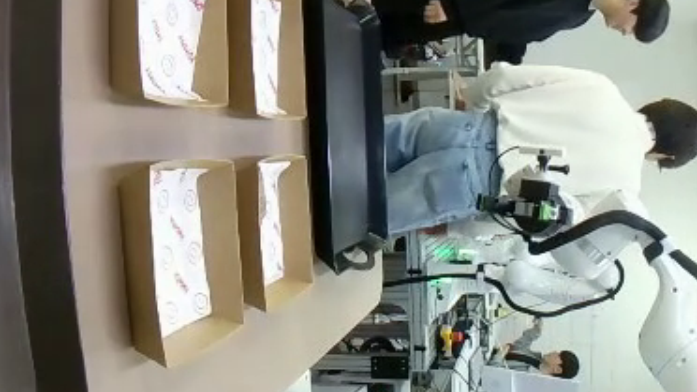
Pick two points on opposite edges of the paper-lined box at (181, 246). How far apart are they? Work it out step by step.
Actual span: about 15.3 cm
Edges: (176, 162), (189, 357)
Span in pixels = sqrt((189 - 176)^2 + (357 - 162)^2) = 195 px
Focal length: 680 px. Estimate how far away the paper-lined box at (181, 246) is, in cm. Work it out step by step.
Depth = focal length * actual span / span in pixels = 680 * 15.3 / 195 = 53.4 cm
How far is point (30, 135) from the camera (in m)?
0.33
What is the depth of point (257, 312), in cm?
67.5
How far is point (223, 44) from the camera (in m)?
0.53
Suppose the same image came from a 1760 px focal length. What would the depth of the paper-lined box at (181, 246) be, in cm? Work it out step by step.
Depth = focal length * actual span / span in pixels = 1760 * 15.3 / 195 = 138.1 cm
